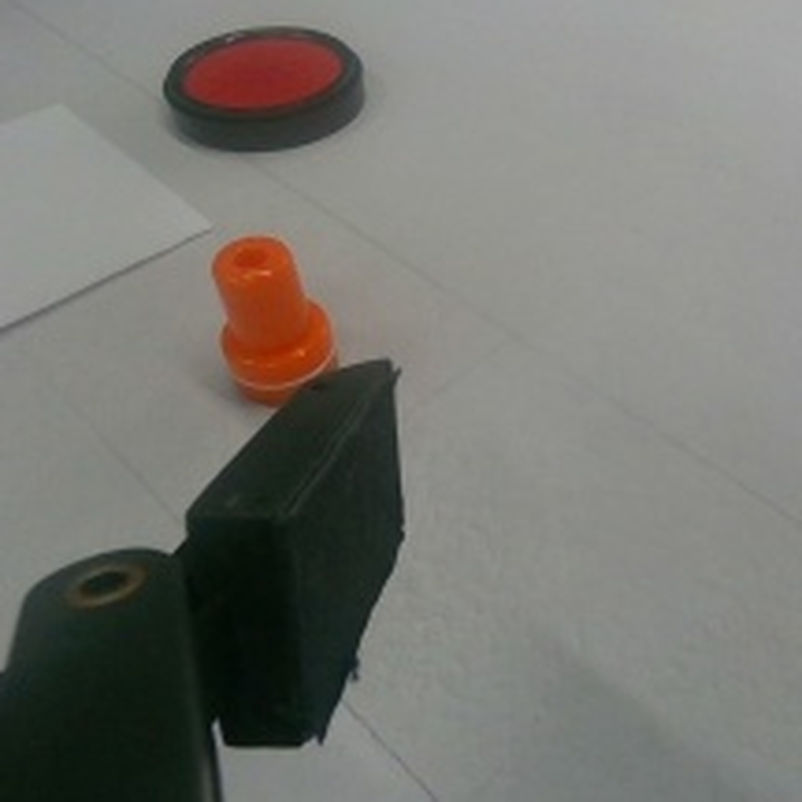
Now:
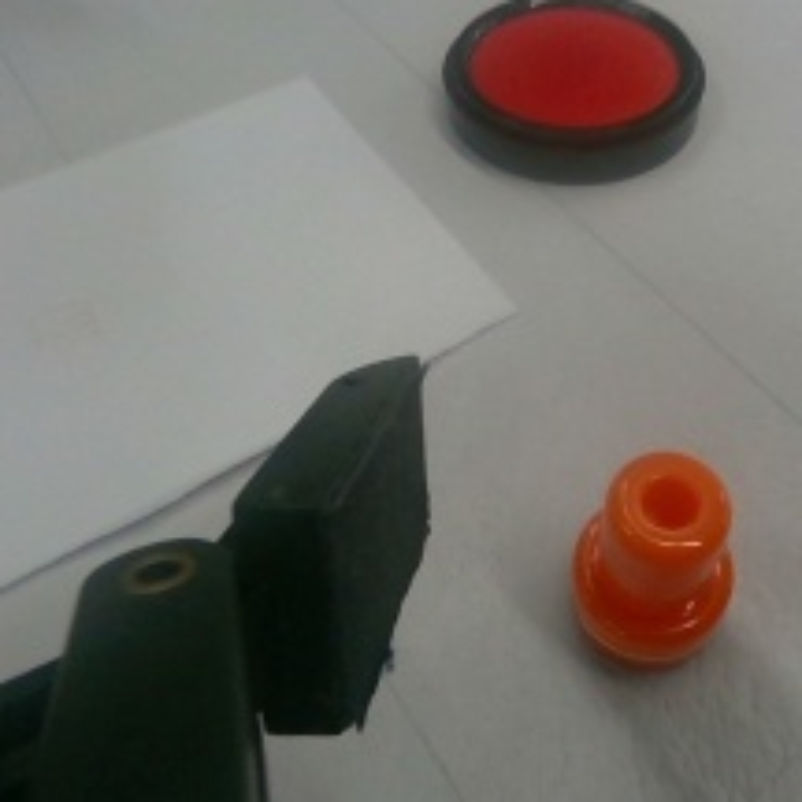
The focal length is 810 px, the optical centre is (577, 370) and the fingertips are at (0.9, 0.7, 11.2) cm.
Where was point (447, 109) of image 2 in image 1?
[170, 113]
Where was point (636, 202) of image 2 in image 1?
[315, 156]
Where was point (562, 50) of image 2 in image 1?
[256, 65]
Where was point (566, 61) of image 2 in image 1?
[258, 71]
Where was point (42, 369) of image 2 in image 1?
out of view
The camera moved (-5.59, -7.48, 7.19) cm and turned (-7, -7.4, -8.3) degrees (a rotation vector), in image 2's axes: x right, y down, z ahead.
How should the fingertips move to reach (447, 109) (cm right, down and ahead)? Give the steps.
Match in image 1: (170, 113)
Lens distortion: small
Without the rotation = (170, 113) rotated by (7, 7.4, 8.3) degrees = (324, -33)
Disparity in y = -33 − 109 = -142 px
Pixels from centre = -33 − 370 = -403 px
Depth = (focal length × move down − pixels from centre × move ahead) / disparity = (810 × (-7.48) − (-403) × 7.19) / (-142) = (-6058.8 − (-2897.57)) / (-142) = -3161.23 / (-142) = 22.3 cm
Right of the camera = (x − centre x) × depth / focal length = (447 − 577) × 22.3 / 810 = -3.6 cm
Down from the camera = (y − centre y) × depth / focal length = (109 − 370) × 22.3 / 810 = -7.2 cm
From the fingertips = (right, down, depth) − fingertips = (-3.6, -7.2, 22.3) − (0.9, 0.7, 11.2) = (-4.5, -7.9, 11.1) cm
Is that point where the fingertips would close? no
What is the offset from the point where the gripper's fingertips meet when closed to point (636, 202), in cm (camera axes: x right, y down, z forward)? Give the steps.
Match in image 1: (315, 156)
Lens distortion: small
Without the rotation = (315, 156) rotated by (7, 7.4, 8.3) degrees = (458, 26)
Disparity in x = 458 − 636 = -178 px
Pixels from centre = 458 − 577 = -119 px
Depth = (focal length × move right − pixels from centre × move ahead) / disparity = (810 × (-5.59) − (-119) × 7.19) / (-178) = (-4527.9 − (-855.61)) / (-178) = -3672.29 / (-178) = 20.6 cm
Right of the camera = (x − centre x) × depth / focal length = (636 − 577) × 20.6 / 810 = 1.5 cm
Down from the camera = (y − centre y) × depth / focal length = (202 − 370) × 20.6 / 810 = -4.3 cm
From the fingertips = (right, down, depth) − fingertips = (1.5, -4.3, 20.6) − (0.9, 0.7, 11.2) = (0.6, -5.0, 9.4) cm
Is that point where the fingertips would close? no
